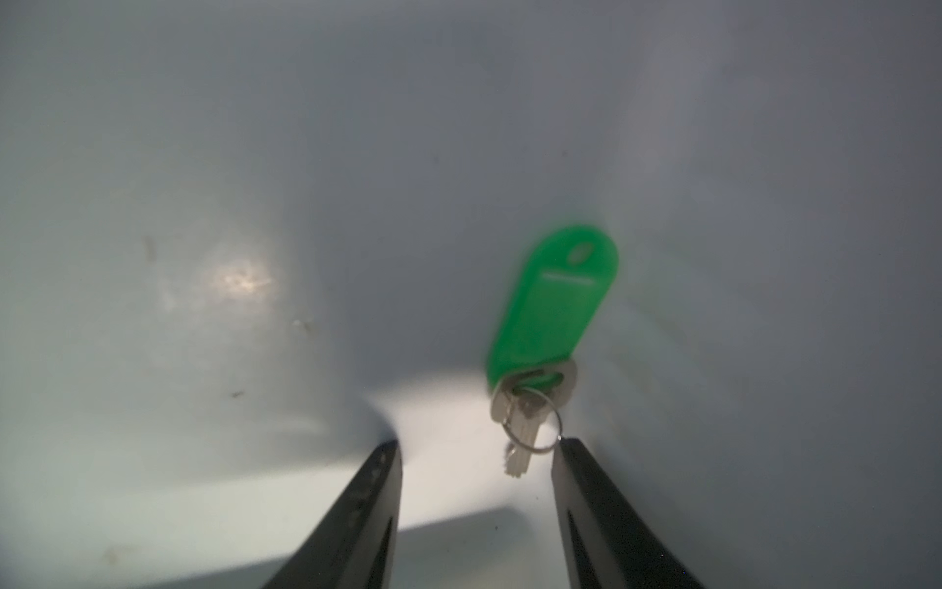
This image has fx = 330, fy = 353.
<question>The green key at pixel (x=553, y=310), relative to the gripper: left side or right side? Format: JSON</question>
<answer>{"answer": "right"}</answer>
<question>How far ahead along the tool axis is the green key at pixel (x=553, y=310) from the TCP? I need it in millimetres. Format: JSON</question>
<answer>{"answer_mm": 7}</answer>
